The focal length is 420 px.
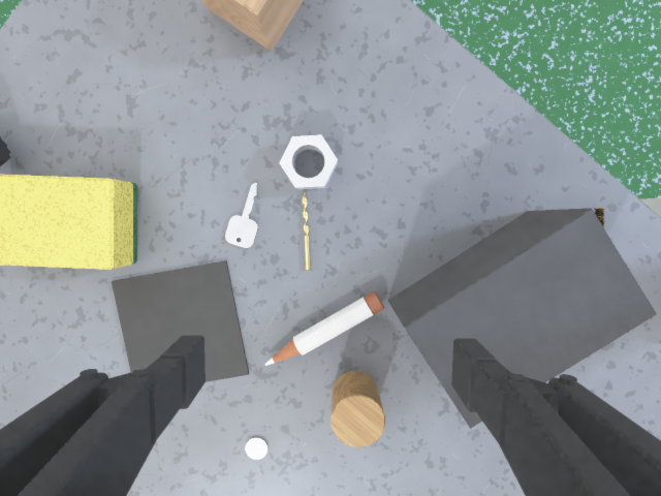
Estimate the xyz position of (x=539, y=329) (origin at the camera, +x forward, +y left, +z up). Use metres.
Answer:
(0.256, -0.128, -0.050)

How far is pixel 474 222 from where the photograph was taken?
1.109ft

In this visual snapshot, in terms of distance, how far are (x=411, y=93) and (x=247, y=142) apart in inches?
5.39

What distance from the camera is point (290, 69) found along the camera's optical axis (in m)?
0.332

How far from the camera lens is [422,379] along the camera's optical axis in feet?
1.141

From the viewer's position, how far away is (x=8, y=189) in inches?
11.96

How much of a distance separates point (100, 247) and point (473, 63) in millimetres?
317

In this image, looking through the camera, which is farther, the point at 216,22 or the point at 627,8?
the point at 627,8

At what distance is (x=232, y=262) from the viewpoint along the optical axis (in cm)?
34.4

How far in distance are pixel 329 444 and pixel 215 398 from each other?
105 mm

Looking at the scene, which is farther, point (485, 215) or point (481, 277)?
point (485, 215)

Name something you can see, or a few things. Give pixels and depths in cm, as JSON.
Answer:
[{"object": "marker", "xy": [331, 328], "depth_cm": 33.0}, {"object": "box", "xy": [526, 299], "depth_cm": 25.5}, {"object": "cylinder", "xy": [356, 409], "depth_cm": 30.0}, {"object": "tile", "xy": [181, 312], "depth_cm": 34.5}, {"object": "nut", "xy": [301, 147], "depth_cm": 31.9}, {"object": "key", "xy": [244, 223], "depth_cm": 33.9}]

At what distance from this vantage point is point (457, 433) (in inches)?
13.80

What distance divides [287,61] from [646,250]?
325mm

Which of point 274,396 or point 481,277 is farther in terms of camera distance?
point 274,396

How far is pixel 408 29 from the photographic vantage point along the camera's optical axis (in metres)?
0.328

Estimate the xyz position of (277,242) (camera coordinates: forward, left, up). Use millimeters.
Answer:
(342, 44, 5)

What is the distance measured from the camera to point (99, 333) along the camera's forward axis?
0.350m
